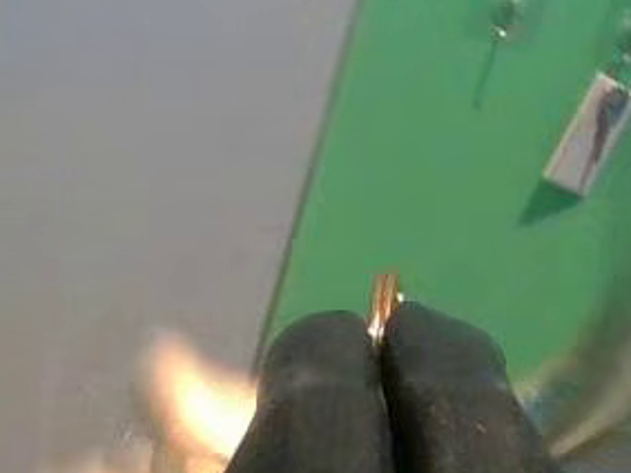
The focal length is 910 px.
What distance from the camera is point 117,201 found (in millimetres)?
517

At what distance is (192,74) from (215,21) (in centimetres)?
3.1

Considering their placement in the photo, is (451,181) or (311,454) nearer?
(311,454)

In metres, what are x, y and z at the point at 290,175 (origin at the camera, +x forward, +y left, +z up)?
(0.531, 0.014, 0.035)

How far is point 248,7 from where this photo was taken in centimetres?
48.3

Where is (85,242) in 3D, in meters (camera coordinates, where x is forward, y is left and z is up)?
(0.522, 0.132, -0.004)

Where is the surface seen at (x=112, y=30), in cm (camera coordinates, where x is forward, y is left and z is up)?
(47.5, 10.6, 10.7)

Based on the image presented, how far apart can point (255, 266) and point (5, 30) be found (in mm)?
195

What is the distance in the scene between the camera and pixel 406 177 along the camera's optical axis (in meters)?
0.54

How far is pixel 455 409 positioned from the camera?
72 mm

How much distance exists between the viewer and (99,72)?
483mm

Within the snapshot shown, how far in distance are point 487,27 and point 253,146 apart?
0.15 metres

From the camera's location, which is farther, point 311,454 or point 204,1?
point 204,1

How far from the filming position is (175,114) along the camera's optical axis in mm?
502

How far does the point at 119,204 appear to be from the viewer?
0.52 meters

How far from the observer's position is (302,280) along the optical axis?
0.56m

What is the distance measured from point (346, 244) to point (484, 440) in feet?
1.59

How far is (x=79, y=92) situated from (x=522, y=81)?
250 mm

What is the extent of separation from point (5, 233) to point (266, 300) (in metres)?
0.16

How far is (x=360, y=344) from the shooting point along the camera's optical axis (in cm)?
8.6
